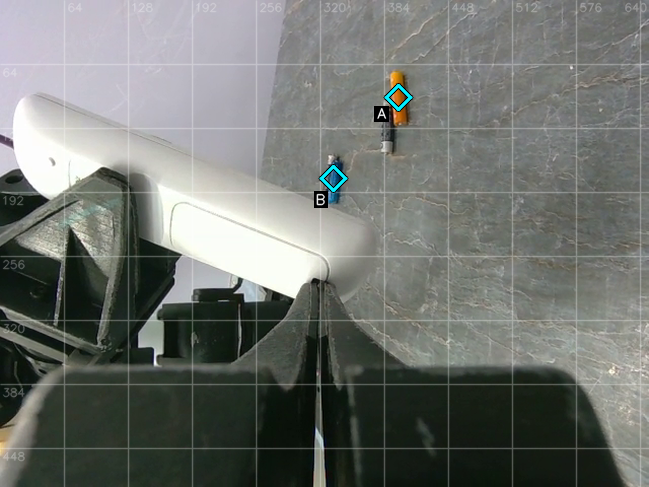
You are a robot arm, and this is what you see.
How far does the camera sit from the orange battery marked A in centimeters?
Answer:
31.0 centimeters.
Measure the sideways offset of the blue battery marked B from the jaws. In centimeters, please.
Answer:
Right by 1.6 centimeters.
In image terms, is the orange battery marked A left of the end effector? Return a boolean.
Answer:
False
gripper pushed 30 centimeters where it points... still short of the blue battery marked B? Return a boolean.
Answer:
False
